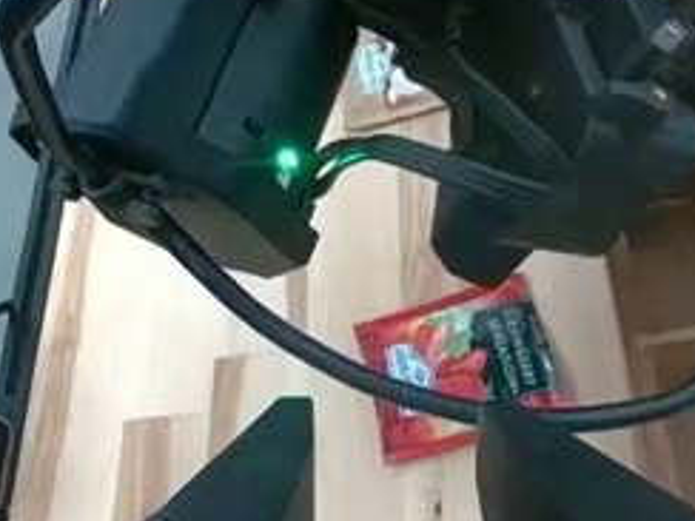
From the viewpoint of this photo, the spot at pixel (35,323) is 46.1 cm away.
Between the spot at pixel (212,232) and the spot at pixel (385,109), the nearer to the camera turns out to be the spot at pixel (212,232).
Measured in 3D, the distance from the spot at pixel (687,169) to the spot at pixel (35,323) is 34.8 cm.
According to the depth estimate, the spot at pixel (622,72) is 21.0 cm from the camera.
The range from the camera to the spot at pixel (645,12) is 22.3 cm.
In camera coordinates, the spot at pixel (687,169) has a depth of 20.8 cm.
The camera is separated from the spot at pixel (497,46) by 23.8 cm.
